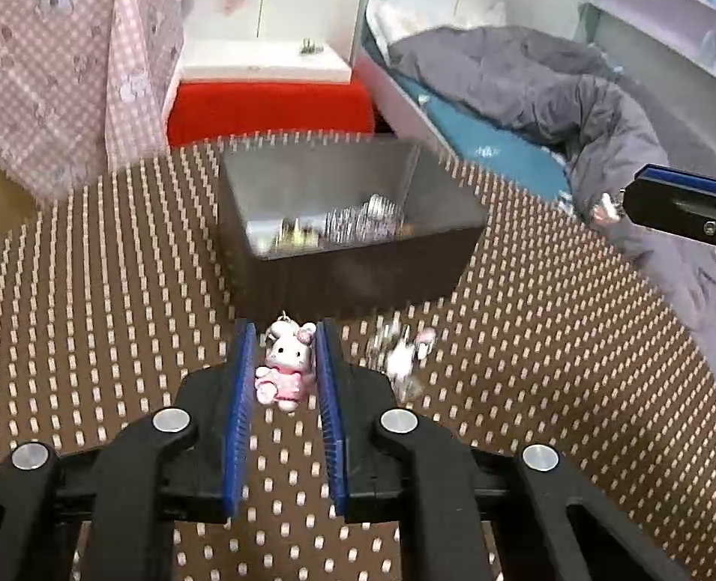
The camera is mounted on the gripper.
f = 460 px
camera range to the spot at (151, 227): 29.1 cm
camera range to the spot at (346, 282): 24.6 cm
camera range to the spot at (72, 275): 24.8 cm
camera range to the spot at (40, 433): 17.9 cm
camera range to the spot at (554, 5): 167.7 cm
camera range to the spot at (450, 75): 125.0 cm
